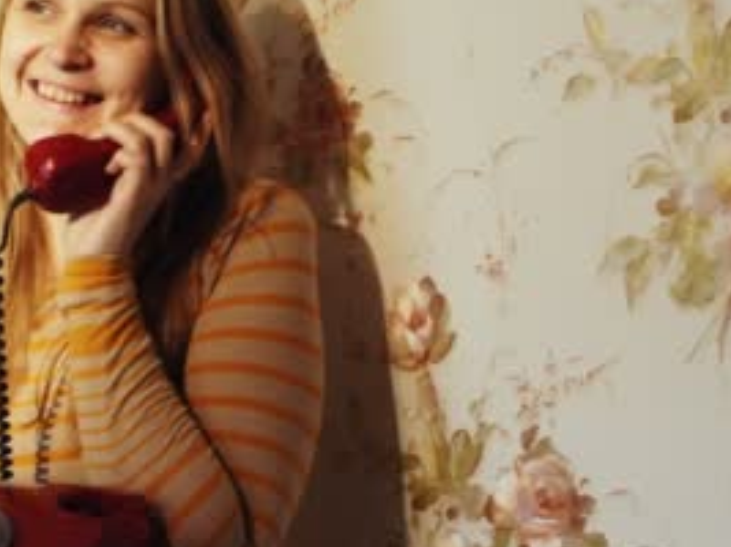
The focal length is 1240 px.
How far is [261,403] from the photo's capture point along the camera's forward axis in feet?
2.99

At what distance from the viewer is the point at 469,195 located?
3.46 ft

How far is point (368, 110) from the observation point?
113 cm

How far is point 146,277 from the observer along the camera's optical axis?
101 cm

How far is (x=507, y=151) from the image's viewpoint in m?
1.02

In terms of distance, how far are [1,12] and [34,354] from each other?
12.2 inches

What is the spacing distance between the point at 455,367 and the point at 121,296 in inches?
12.2

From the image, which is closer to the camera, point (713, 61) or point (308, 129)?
point (713, 61)

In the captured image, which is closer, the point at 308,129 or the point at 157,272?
the point at 157,272

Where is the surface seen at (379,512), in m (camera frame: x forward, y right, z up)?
(1.15, 0.01, -0.22)

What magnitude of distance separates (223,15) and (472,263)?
0.99 ft

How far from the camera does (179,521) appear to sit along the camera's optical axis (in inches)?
33.9

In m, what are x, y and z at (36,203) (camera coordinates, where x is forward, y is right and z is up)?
(0.99, -0.26, 0.06)

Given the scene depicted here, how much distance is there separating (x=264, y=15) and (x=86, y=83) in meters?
0.28

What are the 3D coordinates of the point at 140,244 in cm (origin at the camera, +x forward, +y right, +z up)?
(102, -18, 2)

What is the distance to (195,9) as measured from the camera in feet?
3.39

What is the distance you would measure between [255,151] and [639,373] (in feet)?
1.22

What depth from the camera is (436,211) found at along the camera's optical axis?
108 centimetres

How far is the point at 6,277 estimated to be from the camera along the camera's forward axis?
1.06 metres

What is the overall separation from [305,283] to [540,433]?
23 centimetres
